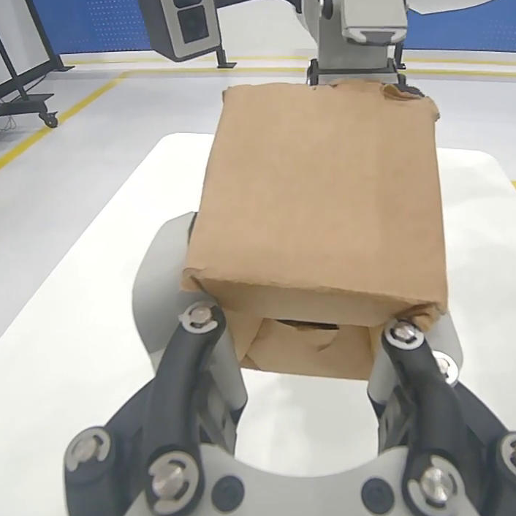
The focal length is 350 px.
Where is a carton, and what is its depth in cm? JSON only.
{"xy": [318, 207], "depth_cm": 9.5}
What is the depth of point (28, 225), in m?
1.427
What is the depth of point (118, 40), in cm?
283.8
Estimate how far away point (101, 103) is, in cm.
237.8
